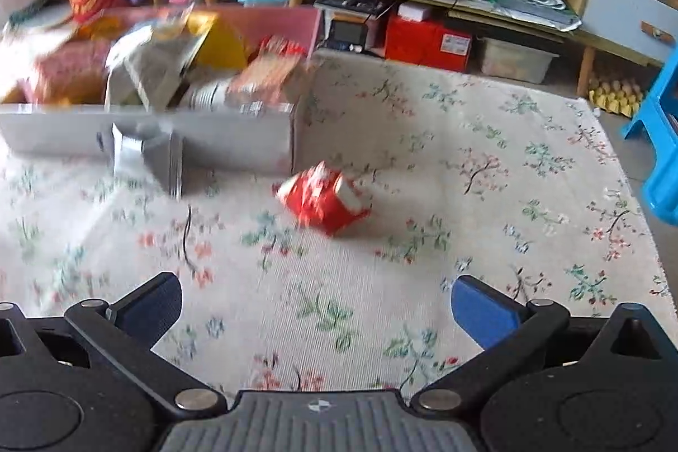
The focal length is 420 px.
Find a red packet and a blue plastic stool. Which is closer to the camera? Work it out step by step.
Red packet: at (323, 201), depth ~ 20.7 cm
Blue plastic stool: at (674, 175), depth ~ 65.1 cm
Compare the depths: 20.7 < 65.1
Closer to the camera: red packet
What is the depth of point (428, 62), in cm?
105.1
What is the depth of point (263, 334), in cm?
18.5
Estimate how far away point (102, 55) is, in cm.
27.6
